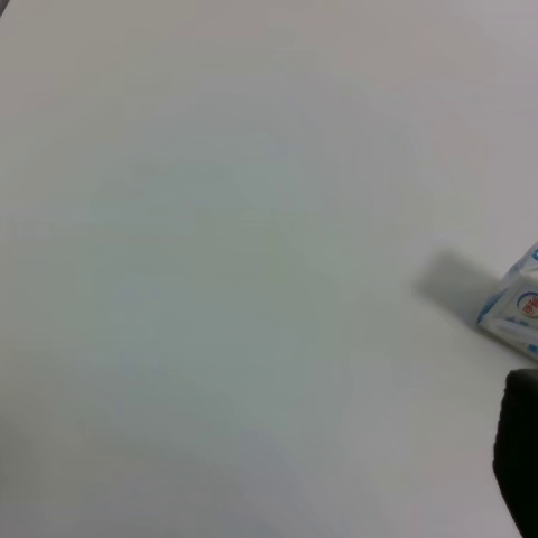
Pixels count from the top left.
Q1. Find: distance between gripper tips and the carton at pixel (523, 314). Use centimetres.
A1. 30.7

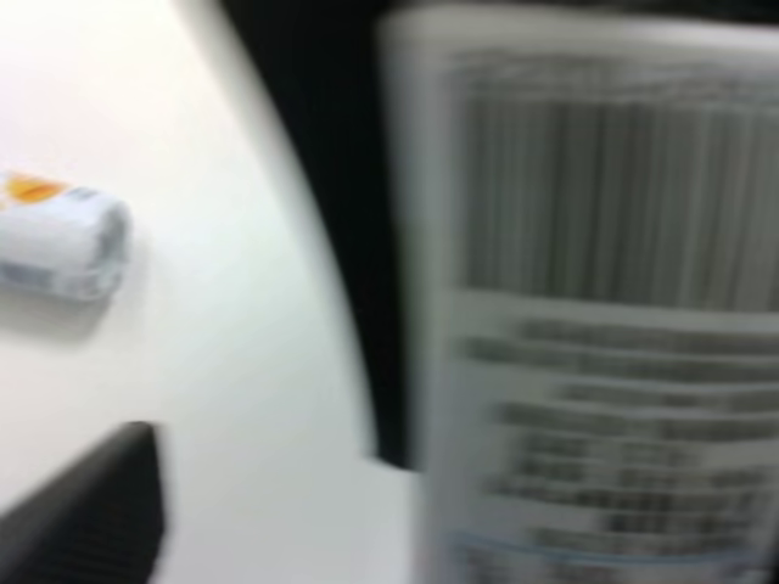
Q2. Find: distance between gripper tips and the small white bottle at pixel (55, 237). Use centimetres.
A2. 23.1

